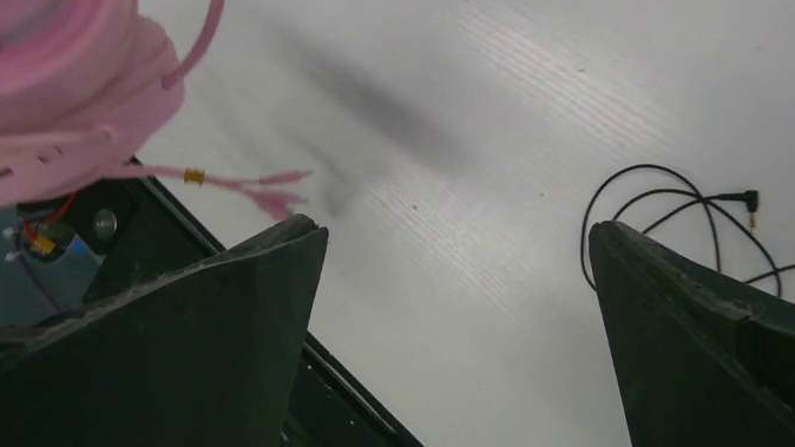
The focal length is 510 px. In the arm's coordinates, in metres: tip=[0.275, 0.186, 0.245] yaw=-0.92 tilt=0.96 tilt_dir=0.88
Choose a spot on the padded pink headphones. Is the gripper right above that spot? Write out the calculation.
Padded pink headphones: at (61, 13)
Where the gripper would land: (558, 203)
Offset right in the picture ~ -0.151 m
Offset up in the picture ~ 0.075 m
Picture right, in the arm's axes = (cos(yaw), sin(yaw)) = (cos(-0.92), sin(-0.92)) = (0.606, -0.796)
Picture up, in the arm's axes = (-sin(yaw), cos(yaw)) = (0.796, 0.606)
Move = offset right * picture right + offset up * picture up = -0.151 * (0.606, -0.796) + 0.075 * (0.796, 0.606) = (-0.032, 0.166) m
New position = tip + move = (0.275, 0.186) + (-0.032, 0.166) = (0.243, 0.352) m
Distance to move = sqrt((-0.032)**2 + 0.166**2) = 0.169 m
Lined up (within 0.02 m)? 0.169 >= 0.02, so no
